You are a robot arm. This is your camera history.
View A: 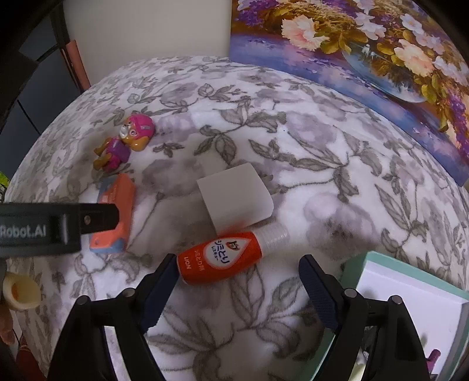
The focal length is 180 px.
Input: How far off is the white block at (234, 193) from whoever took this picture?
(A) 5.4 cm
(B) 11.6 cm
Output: (B) 11.6 cm
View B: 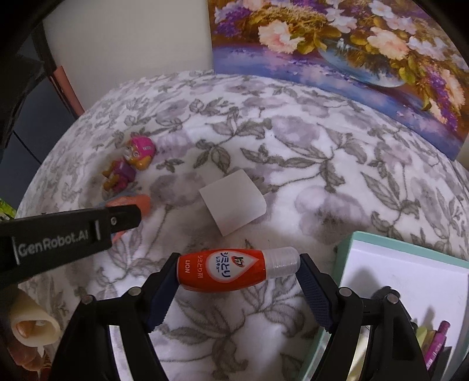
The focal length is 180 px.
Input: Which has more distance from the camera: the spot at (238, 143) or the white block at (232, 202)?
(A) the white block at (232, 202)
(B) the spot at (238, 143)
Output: (B) the spot at (238, 143)
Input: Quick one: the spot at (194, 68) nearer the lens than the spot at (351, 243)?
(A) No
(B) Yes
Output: (A) No
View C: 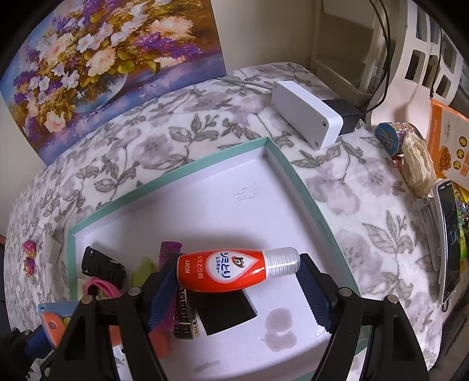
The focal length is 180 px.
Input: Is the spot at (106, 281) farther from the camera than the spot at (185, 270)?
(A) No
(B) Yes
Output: (B) Yes
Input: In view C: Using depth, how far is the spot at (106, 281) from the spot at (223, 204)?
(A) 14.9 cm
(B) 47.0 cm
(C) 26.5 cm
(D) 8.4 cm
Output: (A) 14.9 cm
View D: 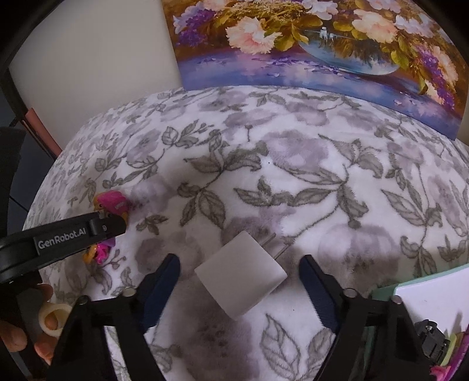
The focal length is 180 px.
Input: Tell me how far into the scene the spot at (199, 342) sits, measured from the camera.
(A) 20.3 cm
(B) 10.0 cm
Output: (B) 10.0 cm
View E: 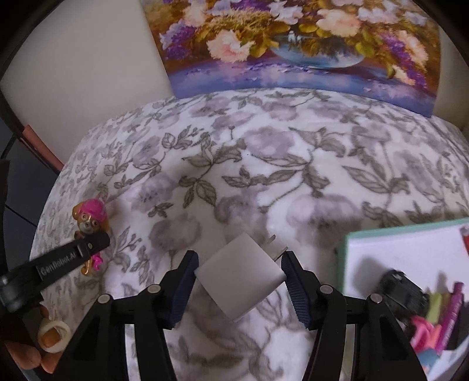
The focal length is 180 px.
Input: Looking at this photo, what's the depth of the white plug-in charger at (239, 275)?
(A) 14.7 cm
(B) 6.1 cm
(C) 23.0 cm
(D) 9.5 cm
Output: (D) 9.5 cm
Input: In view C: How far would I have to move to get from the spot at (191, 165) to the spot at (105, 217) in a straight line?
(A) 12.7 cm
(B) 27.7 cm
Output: (A) 12.7 cm
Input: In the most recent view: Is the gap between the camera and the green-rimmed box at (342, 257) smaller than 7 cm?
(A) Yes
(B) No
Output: (B) No
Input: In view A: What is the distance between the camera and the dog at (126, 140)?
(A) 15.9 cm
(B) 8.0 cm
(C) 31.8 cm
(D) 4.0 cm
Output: (A) 15.9 cm
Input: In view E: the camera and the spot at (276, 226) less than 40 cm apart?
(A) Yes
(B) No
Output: (A) Yes
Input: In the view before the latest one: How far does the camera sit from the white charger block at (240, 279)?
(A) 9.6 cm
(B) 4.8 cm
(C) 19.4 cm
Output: (A) 9.6 cm
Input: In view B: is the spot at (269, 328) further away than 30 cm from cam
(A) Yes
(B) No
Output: (B) No
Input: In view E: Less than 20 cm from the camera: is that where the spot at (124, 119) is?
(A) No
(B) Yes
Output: (A) No
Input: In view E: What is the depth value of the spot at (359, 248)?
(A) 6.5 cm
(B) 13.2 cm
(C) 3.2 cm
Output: (B) 13.2 cm
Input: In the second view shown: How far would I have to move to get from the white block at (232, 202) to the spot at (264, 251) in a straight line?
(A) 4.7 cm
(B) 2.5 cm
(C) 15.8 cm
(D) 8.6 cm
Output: (A) 4.7 cm
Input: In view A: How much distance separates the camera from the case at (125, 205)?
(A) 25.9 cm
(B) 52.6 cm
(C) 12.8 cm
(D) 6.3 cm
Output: (C) 12.8 cm
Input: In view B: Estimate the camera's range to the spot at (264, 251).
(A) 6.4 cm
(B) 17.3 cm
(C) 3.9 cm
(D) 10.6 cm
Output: (D) 10.6 cm
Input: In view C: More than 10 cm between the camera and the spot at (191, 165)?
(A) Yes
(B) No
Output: (A) Yes
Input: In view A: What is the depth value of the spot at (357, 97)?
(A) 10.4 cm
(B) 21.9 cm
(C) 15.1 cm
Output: (B) 21.9 cm
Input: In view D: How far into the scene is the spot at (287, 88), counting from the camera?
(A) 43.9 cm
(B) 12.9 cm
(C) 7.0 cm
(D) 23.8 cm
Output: (D) 23.8 cm
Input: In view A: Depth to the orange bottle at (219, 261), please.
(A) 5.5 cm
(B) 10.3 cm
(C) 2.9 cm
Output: (B) 10.3 cm
